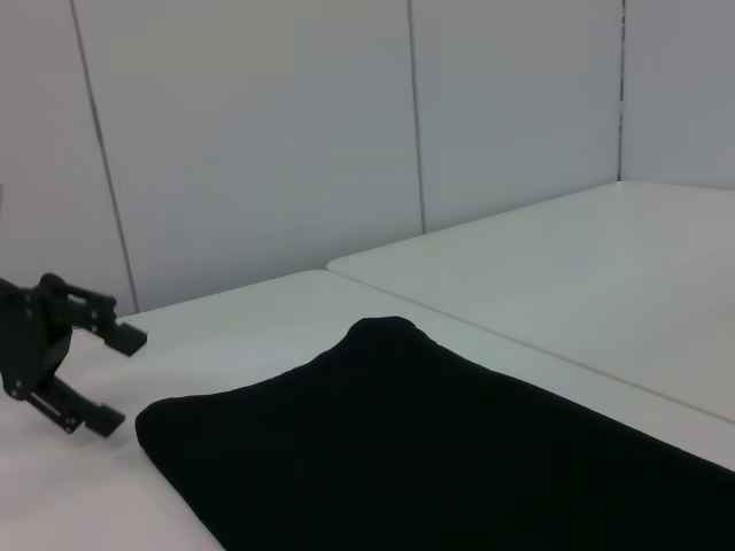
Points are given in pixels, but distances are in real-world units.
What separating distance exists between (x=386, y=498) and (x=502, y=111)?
74.3cm

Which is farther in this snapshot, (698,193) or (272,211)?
(698,193)

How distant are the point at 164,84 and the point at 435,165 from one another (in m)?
0.383

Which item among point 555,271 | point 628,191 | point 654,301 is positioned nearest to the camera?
point 654,301

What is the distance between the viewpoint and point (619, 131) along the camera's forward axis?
1.143 meters

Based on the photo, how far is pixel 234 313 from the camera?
0.728 metres

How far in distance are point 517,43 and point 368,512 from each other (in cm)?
79.5

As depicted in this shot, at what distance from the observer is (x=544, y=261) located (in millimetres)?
798

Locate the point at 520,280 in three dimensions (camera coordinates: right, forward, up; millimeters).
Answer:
(156, 742, -4)

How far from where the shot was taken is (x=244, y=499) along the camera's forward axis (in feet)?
1.328

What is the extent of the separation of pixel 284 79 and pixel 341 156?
0.402ft

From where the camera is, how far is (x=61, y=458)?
47.6 centimetres

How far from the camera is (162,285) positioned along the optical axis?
827mm

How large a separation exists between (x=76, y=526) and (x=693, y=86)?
990 millimetres

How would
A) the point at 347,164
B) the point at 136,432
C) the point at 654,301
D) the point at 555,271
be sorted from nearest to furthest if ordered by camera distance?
the point at 136,432
the point at 654,301
the point at 555,271
the point at 347,164

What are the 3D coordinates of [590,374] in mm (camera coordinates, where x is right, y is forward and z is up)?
(160, 517, -72)

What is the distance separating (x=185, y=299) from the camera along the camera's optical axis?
2.773 ft

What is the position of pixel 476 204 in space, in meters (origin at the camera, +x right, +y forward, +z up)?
(0.151, 1.035, 0.108)

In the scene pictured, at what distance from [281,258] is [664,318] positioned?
1.556 feet

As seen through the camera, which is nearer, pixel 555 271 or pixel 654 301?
pixel 654 301

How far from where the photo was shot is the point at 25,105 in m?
0.714

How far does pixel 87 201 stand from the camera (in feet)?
2.510

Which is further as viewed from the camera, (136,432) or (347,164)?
(347,164)
